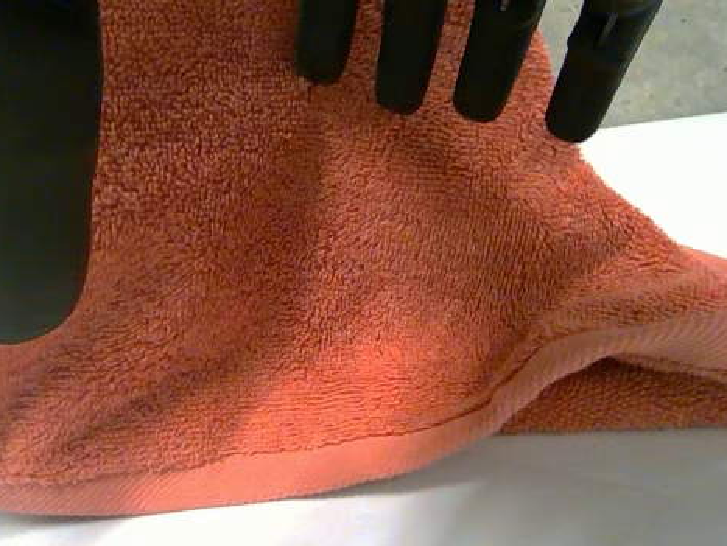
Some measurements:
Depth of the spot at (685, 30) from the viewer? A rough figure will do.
581 mm

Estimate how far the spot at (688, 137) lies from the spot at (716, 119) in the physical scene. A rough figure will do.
73 mm

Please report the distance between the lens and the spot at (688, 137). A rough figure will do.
497 mm

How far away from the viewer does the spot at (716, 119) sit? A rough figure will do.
545 mm

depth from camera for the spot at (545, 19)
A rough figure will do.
639 mm

